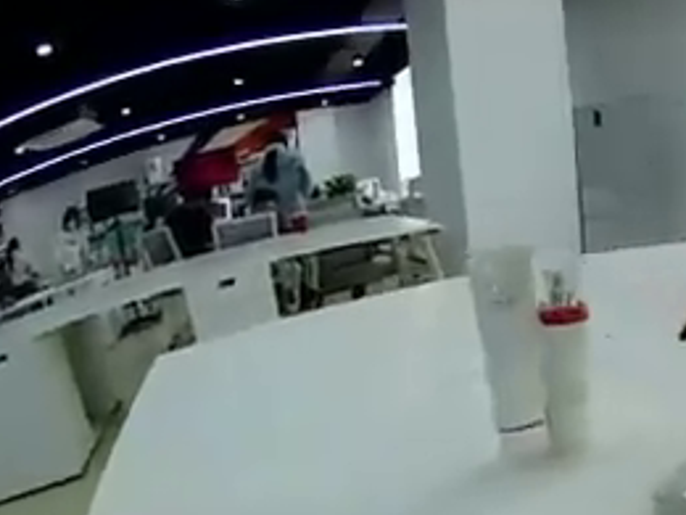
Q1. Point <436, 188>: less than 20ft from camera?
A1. yes

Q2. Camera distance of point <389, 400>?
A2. 2.1ft

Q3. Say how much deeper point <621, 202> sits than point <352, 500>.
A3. 9.7ft

